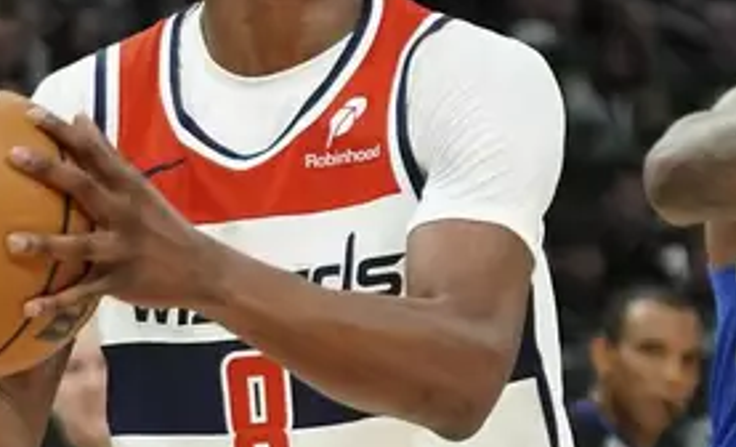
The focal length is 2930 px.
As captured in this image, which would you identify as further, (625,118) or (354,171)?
(625,118)

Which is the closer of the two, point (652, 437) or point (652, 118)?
point (652, 437)

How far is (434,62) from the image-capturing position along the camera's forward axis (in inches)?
154

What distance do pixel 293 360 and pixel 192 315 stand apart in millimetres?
585

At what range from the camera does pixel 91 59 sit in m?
4.20

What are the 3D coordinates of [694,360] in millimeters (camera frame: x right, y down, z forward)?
(920, 386, 8217)

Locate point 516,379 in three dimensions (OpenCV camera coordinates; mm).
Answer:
(199, 208, 3923)

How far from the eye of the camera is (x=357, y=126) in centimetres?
390

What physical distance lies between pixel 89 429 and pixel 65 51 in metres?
7.39

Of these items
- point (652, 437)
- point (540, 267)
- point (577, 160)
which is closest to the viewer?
point (540, 267)

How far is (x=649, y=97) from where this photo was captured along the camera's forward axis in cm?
1469

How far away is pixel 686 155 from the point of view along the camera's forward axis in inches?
186

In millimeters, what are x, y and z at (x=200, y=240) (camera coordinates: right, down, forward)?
(-180, 19, 3181)

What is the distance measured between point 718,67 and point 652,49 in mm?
985

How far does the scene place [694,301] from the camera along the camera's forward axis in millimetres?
12368

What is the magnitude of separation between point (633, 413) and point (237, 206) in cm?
436

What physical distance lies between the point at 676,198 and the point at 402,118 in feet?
3.23

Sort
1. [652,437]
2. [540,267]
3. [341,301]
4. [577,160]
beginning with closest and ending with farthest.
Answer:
[341,301]
[540,267]
[652,437]
[577,160]

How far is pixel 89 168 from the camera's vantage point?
3.17 meters

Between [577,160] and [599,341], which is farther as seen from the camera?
[577,160]

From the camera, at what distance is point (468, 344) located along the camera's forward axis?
11.5ft

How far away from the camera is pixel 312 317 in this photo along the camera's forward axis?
10.8 feet

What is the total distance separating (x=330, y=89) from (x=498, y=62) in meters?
0.24
